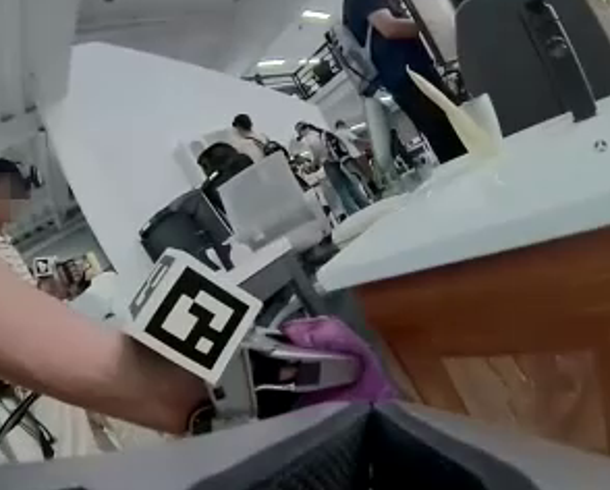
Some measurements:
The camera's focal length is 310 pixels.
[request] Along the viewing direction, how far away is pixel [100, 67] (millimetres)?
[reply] Approximately 3118 millimetres.
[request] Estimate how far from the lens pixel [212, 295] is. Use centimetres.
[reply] 21.0 centimetres or so.
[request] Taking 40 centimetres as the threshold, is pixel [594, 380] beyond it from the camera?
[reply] no
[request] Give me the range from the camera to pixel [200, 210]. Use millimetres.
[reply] Pixel [200, 210] sits about 2230 millimetres away.
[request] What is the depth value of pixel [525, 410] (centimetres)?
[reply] About 27.5 centimetres.
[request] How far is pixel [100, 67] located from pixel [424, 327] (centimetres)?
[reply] Just about 429.3 centimetres.
